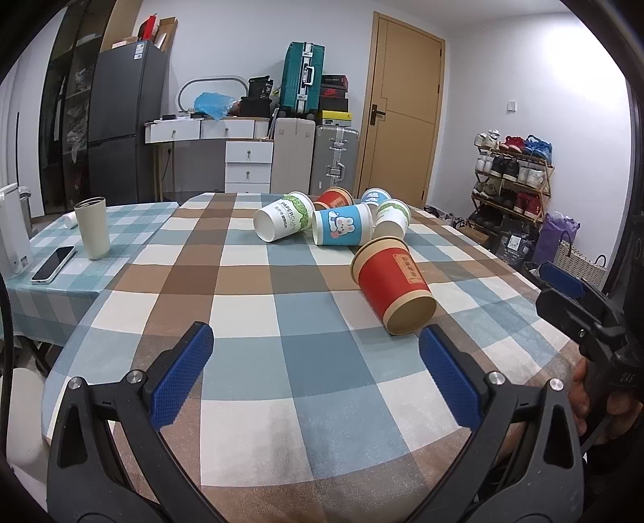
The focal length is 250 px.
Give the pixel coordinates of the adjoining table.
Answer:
[48,297]

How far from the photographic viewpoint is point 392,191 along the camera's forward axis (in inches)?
137.75

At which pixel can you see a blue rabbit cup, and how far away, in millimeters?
(342, 229), 449 millimeters

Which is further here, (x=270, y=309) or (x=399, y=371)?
(x=270, y=309)

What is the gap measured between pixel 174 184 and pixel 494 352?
300.0 centimetres

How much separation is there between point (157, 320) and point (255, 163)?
1.94 m

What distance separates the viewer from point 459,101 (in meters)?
2.82

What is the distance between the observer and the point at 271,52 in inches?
81.95

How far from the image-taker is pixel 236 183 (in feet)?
6.50

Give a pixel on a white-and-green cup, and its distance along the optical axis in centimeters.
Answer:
(283, 217), 45.5 centimeters

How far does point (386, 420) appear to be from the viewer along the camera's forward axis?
17.1 cm

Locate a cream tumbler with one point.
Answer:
(93,227)

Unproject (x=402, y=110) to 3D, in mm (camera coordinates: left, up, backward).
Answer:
(-1263, 2150, -3022)

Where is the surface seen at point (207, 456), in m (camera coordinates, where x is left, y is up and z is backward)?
(0.078, -0.142, -0.121)

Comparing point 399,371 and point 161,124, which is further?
point 161,124

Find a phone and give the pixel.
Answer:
(52, 264)

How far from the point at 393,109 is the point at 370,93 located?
0.42 m

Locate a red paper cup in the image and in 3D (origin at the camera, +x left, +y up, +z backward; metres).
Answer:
[392, 283], at (-0.087, -0.031, -0.274)

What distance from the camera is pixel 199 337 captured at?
10.2cm

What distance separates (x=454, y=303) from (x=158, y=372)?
1.288 ft

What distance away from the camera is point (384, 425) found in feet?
0.55

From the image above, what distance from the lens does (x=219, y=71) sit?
80.33 inches

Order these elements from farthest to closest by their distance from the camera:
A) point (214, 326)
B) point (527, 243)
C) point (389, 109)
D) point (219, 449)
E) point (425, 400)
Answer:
1. point (389, 109)
2. point (527, 243)
3. point (214, 326)
4. point (425, 400)
5. point (219, 449)
